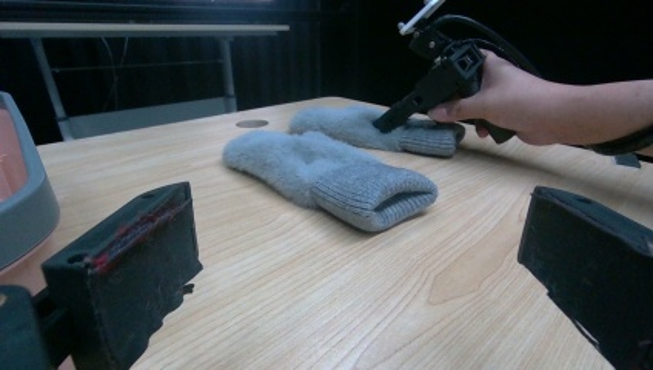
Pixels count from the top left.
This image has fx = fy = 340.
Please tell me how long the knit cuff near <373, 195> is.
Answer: About 0.094 m, I think.
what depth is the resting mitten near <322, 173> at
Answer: It's about 0.273 m away.
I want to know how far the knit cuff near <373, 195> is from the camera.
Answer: The depth is 0.236 m.
